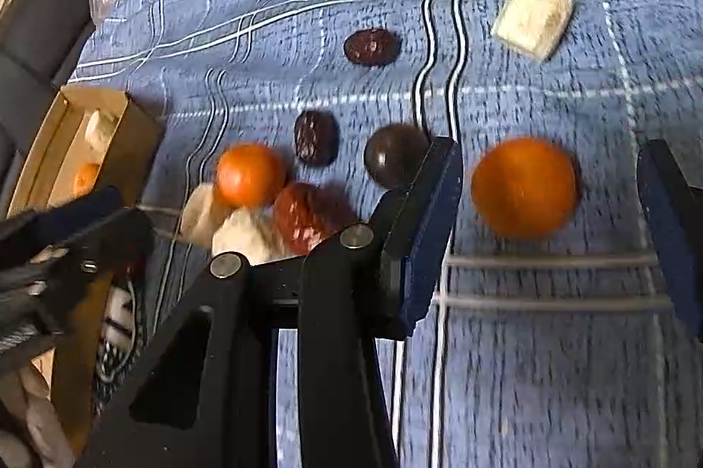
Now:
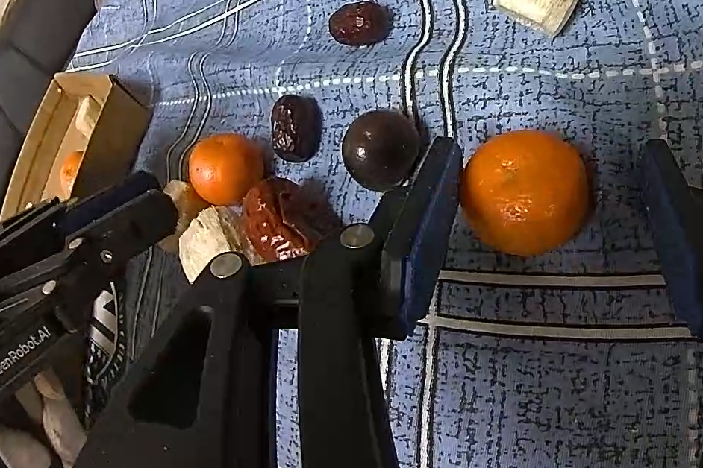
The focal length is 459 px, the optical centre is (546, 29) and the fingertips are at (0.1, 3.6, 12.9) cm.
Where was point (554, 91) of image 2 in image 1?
[543, 106]
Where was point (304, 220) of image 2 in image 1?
[330, 219]
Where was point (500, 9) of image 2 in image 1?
[496, 38]
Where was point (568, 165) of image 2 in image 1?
[554, 167]
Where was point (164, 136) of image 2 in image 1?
[180, 146]
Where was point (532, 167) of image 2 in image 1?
[526, 169]
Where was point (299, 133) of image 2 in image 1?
[321, 143]
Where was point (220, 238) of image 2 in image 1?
[253, 235]
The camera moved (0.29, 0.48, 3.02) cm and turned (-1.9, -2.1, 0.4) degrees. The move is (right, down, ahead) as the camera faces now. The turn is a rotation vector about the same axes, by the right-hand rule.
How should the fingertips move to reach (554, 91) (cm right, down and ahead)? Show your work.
Same point in image 1: (543, 106)
Lens distortion: small
With the camera's turn undone = (543, 106) rotated by (1.9, 2.1, -0.4) degrees = (560, 90)
Parallax in x = 560 − 554 = 6 px, too small to triangulate
Estimated depth ≈ 14.8 cm
Right of the camera = (x − centre x) × depth / focal length = (554 − 546) × 14.8 / 459 = 0.3 cm
Down from the camera = (y − centre y) × depth / focal length = (91 − 29) × 14.8 / 459 = 2.0 cm
From the fingertips = (right, down, depth) − fingertips = (0.3, 2.0, 14.8) − (0.1, 3.6, 12.9) = (0.2, -1.6, 1.9) cm
Between the fingers? no
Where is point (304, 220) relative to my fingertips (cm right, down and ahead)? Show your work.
Same point in image 1: (330, 219)
Lens distortion: too large to triangulate
Estimated depth ≈ 12.2 cm
Right of the camera ≈ -7.7 cm
Down from the camera ≈ 6.1 cm
From the fingertips = (right, down, depth) − fingertips = (-7.7, 6.1, 12.2) − (0.1, 3.6, 12.9) = (-7.8, 2.5, -0.7) cm
Between the fingers? no
